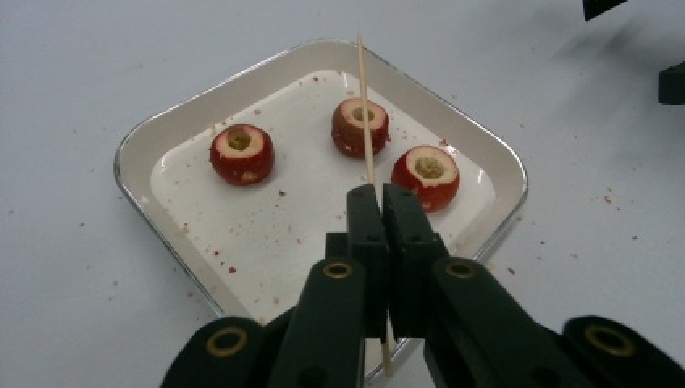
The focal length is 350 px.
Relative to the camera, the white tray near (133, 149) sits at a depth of 6.3 inches.
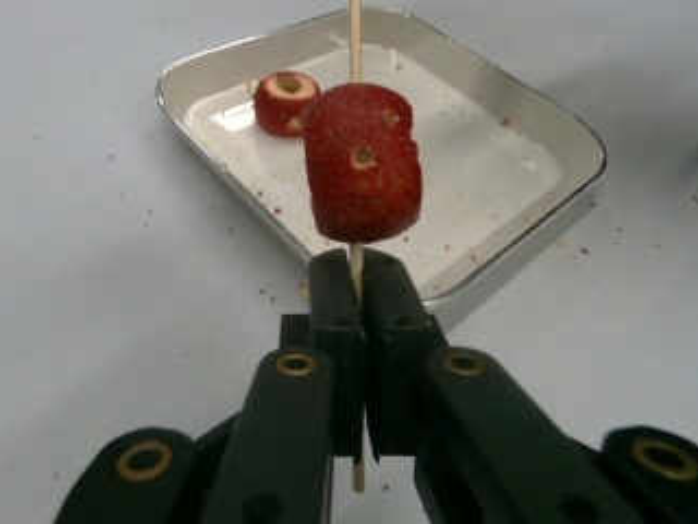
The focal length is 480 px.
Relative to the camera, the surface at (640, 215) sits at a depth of 8.6 inches.
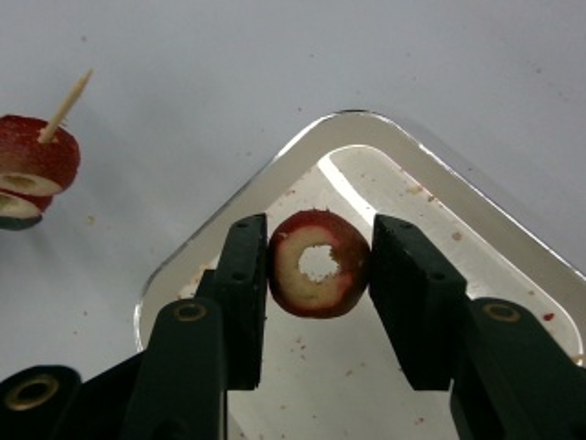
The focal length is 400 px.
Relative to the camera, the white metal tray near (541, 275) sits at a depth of 5.9 inches.
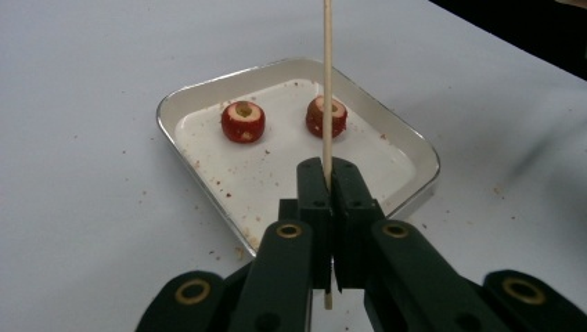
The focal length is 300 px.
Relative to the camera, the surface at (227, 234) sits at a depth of 6.4 inches.
